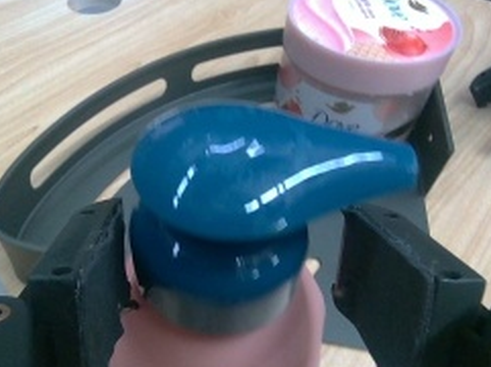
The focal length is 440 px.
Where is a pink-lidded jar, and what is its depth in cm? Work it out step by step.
Pixel: (371, 31)
Opposite edges: (284, 38), (442, 70)
Span in the image = √((442 - 284)² + (70 - 38)²) = 161 px
Actual span ≈ 8.6 cm
Distance = focal length · actual span / span in the image = 440 · 8.6 / 161 = 23.5 cm
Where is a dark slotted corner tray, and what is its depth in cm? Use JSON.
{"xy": [29, 213], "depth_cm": 24.7}
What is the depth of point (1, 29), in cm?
37.6
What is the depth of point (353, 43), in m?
0.233
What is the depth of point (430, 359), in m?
0.075
